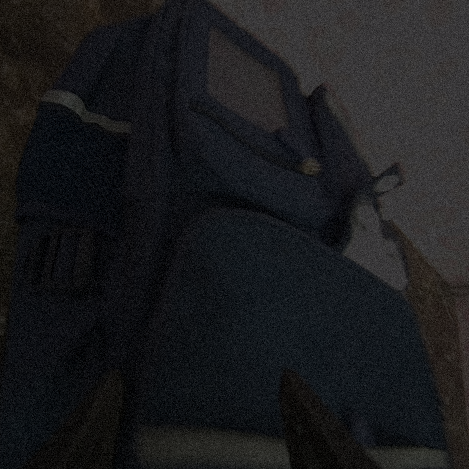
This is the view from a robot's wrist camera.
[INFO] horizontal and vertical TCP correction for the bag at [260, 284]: Right 0.033 meters, up 0.005 meters.
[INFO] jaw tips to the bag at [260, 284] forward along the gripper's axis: 0.049 meters.
